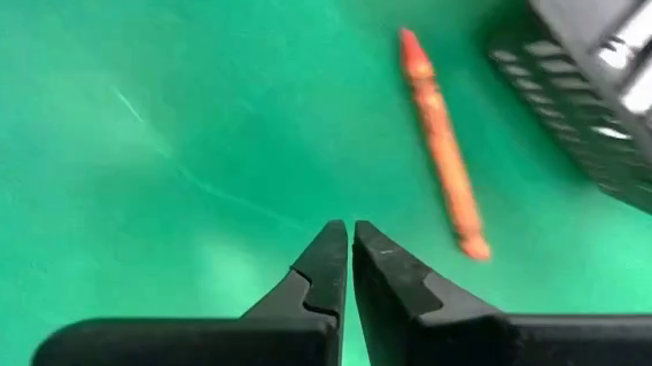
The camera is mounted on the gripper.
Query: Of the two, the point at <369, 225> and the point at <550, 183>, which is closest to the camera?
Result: The point at <369, 225>
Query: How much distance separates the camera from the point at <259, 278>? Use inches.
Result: 5.6 inches
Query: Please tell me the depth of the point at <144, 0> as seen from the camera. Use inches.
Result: 5.0 inches
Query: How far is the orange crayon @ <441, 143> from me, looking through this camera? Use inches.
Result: 5.6 inches
